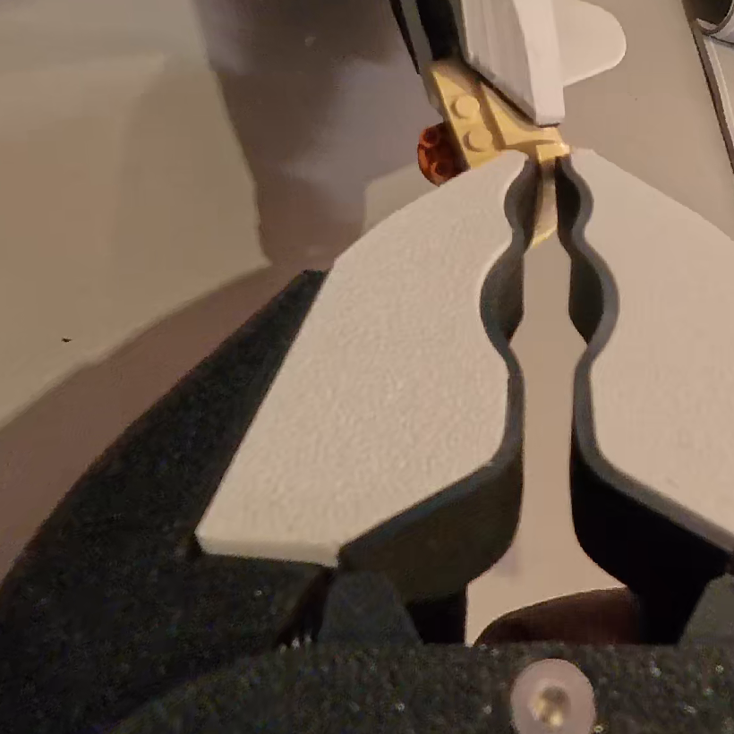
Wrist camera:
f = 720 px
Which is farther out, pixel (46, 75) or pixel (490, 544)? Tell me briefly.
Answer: Pixel (46, 75), it's more distant.
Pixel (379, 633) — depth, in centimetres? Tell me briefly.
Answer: The camera is 6.4 cm from pixel (379, 633).
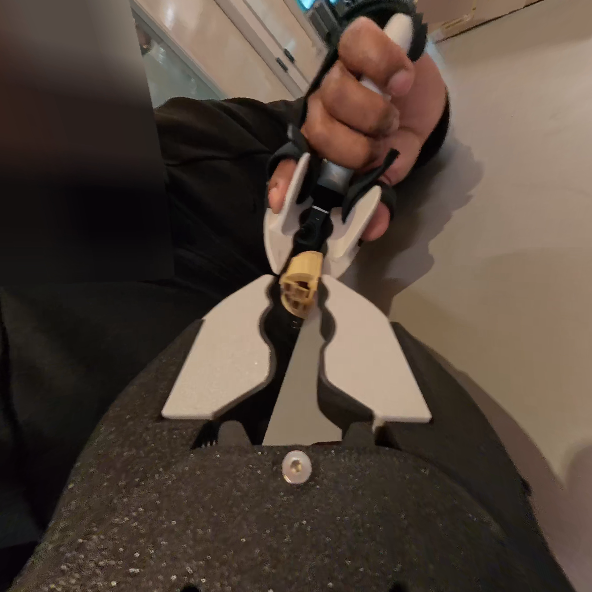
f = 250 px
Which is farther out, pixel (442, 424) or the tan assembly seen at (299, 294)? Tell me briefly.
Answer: The tan assembly seen at (299, 294), it's more distant.
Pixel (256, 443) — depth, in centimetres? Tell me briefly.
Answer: The camera is 24.6 cm from pixel (256, 443).
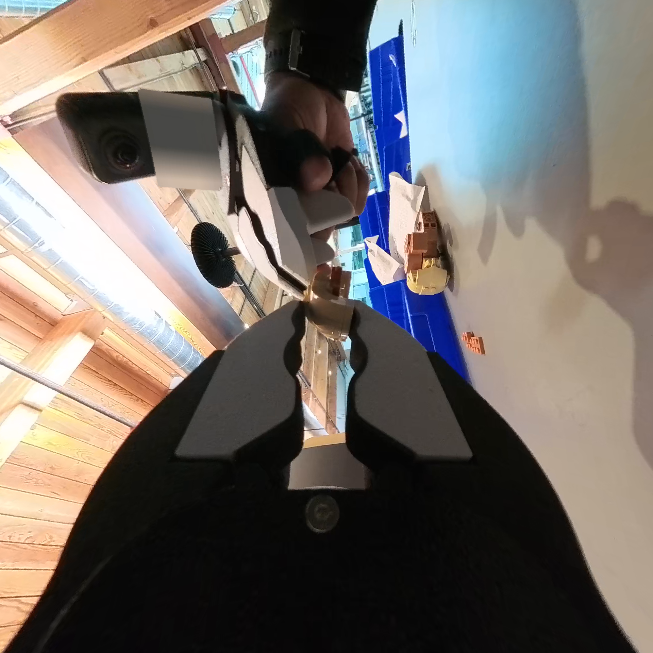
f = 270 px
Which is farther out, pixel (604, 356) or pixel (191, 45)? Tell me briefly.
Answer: Pixel (191, 45), it's more distant.
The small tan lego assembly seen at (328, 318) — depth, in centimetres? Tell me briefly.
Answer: The camera is 11.6 cm from the small tan lego assembly seen at (328, 318).
